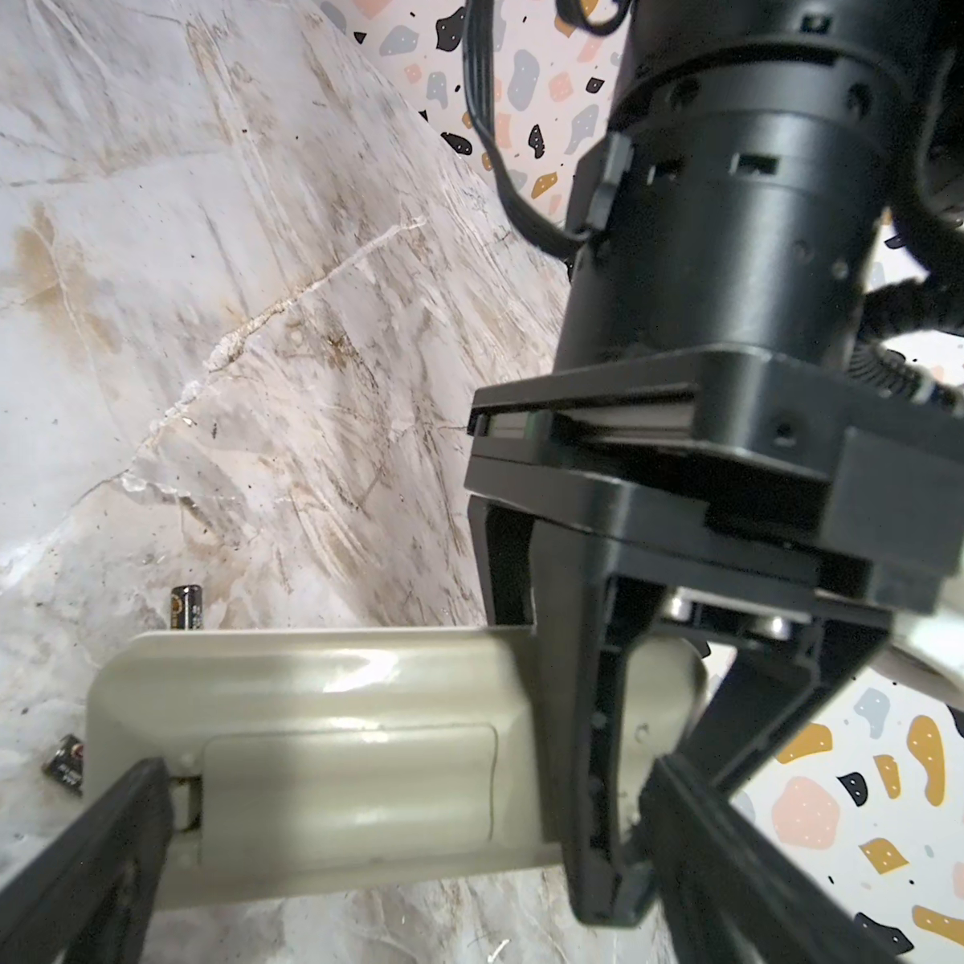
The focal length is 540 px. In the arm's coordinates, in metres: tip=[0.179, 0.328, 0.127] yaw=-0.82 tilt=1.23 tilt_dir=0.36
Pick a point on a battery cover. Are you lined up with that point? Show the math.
Battery cover: pixel (345, 788)
Where the gripper would land if it went straight down: (366, 790)
Offset right in the image ~ -0.002 m
Offset up in the image ~ 0.001 m
Image right, in the arm's axes = (cos(yaw), sin(yaw)) = (cos(-0.82), sin(-0.82)) = (0.682, -0.731)
Image up, in the arm's axes = (-sin(yaw), cos(yaw)) = (0.731, 0.682)
Move = offset right * image right + offset up * image up = -0.002 * (0.682, -0.731) + 0.001 * (0.731, 0.682) = (-0.001, 0.002) m
Target = tip + move = (0.179, 0.328) + (-0.001, 0.002) = (0.178, 0.330) m
Length of the move = sqrt((-0.001)**2 + 0.002**2) = 0.002 m
Lined up (within 0.02 m)? 0.002 < 0.02, so yes
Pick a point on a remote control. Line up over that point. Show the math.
Remote control: pixel (320, 693)
Where the gripper would land if it went straight down: (366, 790)
Offset right in the image ~ -0.011 m
Offset up in the image ~ 0.014 m
Image right, in the arm's axes = (cos(yaw), sin(yaw)) = (cos(-0.82), sin(-0.82)) = (0.682, -0.731)
Image up, in the arm's axes = (-sin(yaw), cos(yaw)) = (0.731, 0.682)
Move = offset right * image right + offset up * image up = -0.011 * (0.682, -0.731) + 0.014 * (0.731, 0.682) = (0.003, 0.018) m
Target = tip + move = (0.179, 0.328) + (0.003, 0.018) = (0.182, 0.346) m
Length of the move = sqrt(0.003**2 + 0.018**2) = 0.018 m
Lined up before moving (within 0.02 m)? 0.018 < 0.02, so yes
